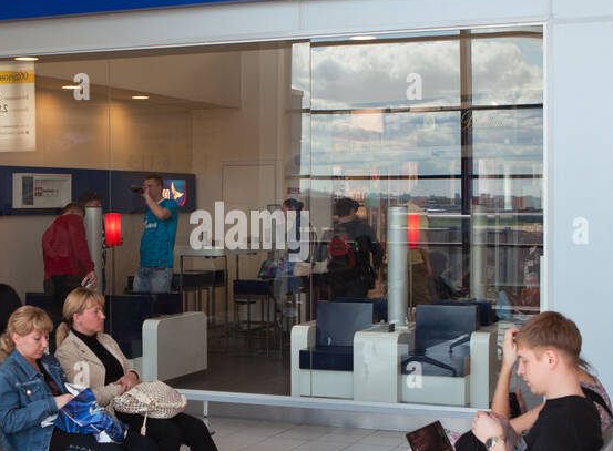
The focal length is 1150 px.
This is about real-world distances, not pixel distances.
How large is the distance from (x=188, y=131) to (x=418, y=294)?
2316 millimetres

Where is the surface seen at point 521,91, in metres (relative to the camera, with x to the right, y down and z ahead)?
(1.55, -0.97, 8.48)

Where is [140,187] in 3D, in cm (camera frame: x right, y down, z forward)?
(-140, -32, 965)

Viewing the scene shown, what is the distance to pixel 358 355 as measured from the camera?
910cm

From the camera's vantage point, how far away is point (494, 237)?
8578 mm

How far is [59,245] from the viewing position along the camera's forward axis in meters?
9.91

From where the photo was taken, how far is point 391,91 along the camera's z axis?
8.91 metres

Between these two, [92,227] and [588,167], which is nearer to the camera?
[588,167]

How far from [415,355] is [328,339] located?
0.71 metres

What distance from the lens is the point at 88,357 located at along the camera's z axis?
6.20m

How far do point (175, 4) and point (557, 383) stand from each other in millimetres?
6067

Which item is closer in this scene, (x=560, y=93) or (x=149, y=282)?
(x=560, y=93)

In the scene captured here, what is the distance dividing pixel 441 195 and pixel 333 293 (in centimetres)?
117

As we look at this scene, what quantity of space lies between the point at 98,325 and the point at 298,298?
10.4 feet

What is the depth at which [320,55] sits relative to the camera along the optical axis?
907cm

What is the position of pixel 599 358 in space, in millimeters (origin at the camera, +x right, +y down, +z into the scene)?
(2040, 933, 8098)

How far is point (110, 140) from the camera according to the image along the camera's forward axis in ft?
31.9

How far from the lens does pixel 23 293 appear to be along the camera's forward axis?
10.0 meters

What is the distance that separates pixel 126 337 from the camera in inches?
387

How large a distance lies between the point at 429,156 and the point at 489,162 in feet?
1.58
